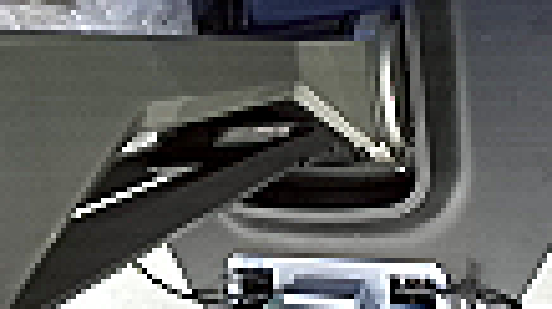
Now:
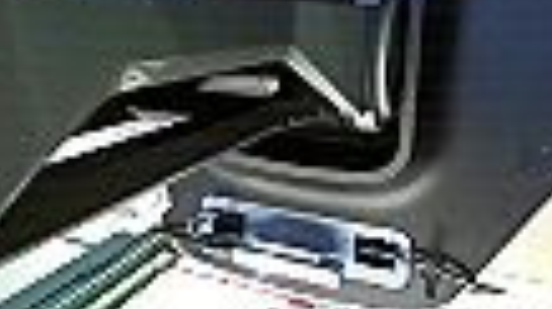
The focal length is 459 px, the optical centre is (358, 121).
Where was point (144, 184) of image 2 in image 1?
[168, 230]
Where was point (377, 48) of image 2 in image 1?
[381, 79]
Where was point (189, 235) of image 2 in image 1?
[218, 299]
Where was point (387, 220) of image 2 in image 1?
[418, 255]
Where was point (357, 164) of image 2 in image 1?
[377, 200]
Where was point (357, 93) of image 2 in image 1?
[368, 125]
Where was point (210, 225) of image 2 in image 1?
[238, 286]
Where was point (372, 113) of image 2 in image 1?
[385, 144]
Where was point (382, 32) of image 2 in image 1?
[383, 63]
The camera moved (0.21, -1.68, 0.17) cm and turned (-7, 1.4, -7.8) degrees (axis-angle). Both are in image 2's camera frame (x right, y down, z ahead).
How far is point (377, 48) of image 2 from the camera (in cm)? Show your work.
Match in image 1: (381, 79)
Lens distortion: small
Without the rotation = (381, 79) rotated by (7, -1.4, 7.8) degrees = (380, 25)
Parallax in y = 25 - 48 = -23 px
Pixels from centre = 25 - 121 = -96 px
Depth = (focal length * move down - pixels from centre * move ahead) / parallax = (459 * (-1.68) - (-96) * 0.17) / (-23) = (-771.12 - (-16.32)) / (-23) = -754.8 / (-23) = 32.8 cm
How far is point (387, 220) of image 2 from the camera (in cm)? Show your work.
Match in image 1: (418, 255)
Lens distortion: small
Without the rotation = (418, 255) rotated by (7, -1.4, 7.8) degrees = (391, 202)
Parallax in y = 202 - 220 = -18 px
Pixels from centre = 202 - 121 = 81 px
Depth = (focal length * move down - pixels from centre * move ahead) / parallax = (459 * (-1.68) - 81 * 0.17) / (-18) = (-771.12 - 13.77) / (-18) = -784.89 / (-18) = 43.6 cm
